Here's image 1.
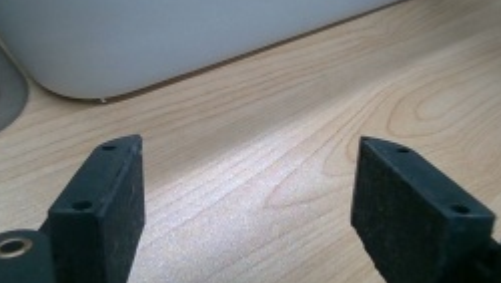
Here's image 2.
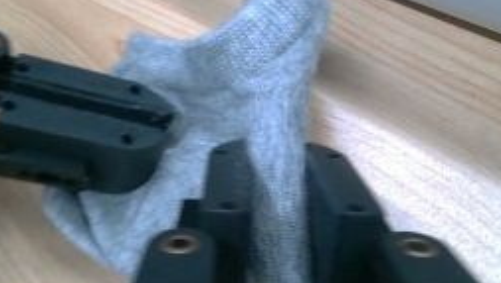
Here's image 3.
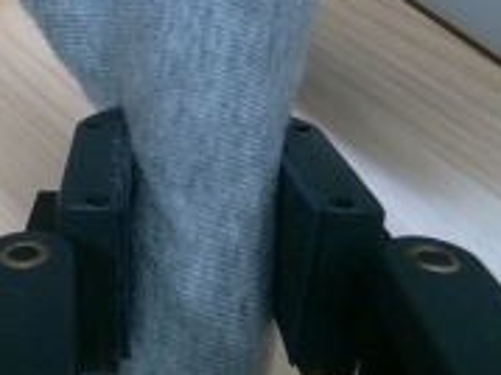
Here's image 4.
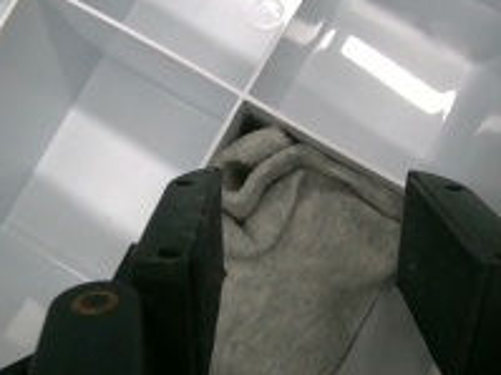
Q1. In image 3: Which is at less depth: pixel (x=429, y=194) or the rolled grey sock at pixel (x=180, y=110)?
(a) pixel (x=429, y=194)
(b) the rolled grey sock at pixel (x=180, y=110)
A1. (b) the rolled grey sock at pixel (x=180, y=110)

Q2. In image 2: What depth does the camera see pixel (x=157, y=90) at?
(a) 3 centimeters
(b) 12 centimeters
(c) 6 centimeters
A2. (b) 12 centimeters

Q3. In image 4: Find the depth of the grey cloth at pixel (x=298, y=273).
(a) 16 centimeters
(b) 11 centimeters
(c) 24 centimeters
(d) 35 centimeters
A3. (a) 16 centimeters

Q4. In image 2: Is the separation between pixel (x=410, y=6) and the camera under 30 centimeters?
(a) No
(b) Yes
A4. (b) Yes

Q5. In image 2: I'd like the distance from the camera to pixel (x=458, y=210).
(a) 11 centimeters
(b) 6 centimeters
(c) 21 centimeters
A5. (a) 11 centimeters

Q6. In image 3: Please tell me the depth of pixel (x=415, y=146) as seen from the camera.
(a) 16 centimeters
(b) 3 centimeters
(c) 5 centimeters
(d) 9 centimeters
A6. (a) 16 centimeters

